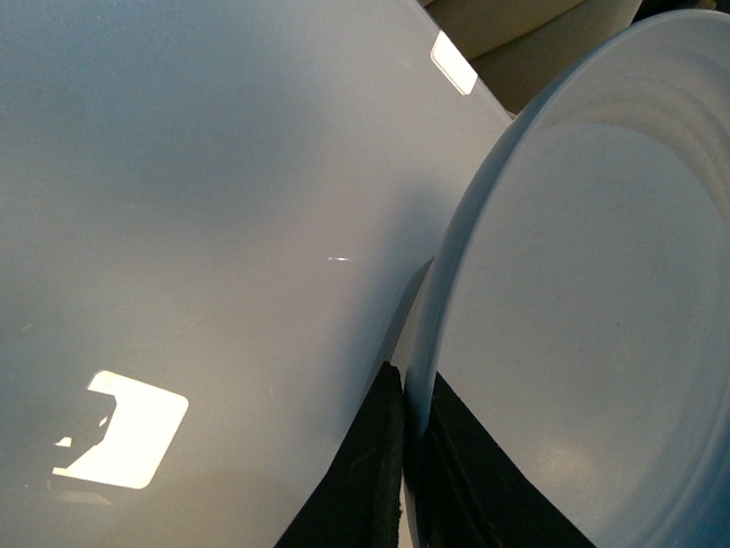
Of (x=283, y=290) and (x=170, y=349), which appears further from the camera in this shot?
(x=283, y=290)

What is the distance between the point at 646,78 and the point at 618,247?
5.1 centimetres

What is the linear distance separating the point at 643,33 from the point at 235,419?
36.6 cm

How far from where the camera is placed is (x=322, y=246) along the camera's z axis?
431 millimetres

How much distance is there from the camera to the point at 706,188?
16.7 cm

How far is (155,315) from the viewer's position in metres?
0.341

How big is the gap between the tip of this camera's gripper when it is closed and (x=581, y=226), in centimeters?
7.7

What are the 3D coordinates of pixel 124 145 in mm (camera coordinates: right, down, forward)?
(-173, -98, 327)

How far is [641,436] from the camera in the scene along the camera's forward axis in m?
0.167

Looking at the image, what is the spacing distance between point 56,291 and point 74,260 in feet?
0.077

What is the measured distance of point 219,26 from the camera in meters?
0.370

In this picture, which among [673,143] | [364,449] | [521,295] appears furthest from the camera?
[673,143]

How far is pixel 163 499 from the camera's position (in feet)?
1.131

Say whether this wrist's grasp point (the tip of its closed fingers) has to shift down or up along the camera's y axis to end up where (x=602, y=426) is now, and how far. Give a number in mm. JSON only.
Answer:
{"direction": "down", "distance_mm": 28}

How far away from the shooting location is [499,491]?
0.065 metres

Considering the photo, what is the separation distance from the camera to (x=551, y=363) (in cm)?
13.6

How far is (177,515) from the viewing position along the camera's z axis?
13.81 inches

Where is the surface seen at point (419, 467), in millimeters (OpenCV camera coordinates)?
(10, 34, 83)

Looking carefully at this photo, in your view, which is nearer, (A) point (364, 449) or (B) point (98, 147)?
(A) point (364, 449)

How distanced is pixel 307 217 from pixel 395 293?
0.130 metres

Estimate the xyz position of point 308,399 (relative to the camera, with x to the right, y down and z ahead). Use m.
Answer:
(-0.052, 0.110, 0.422)

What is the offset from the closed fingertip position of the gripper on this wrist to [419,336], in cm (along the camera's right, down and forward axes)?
(0.2, -1.1, -1.4)

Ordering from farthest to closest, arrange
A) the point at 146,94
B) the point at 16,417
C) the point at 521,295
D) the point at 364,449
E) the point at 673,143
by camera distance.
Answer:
1. the point at 146,94
2. the point at 16,417
3. the point at 673,143
4. the point at 521,295
5. the point at 364,449

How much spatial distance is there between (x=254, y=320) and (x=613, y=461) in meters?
0.294

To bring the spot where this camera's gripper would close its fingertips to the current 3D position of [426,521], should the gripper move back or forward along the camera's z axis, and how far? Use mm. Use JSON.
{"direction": "back", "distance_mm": 21}

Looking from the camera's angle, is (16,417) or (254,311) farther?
(254,311)

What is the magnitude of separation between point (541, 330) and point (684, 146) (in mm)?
89
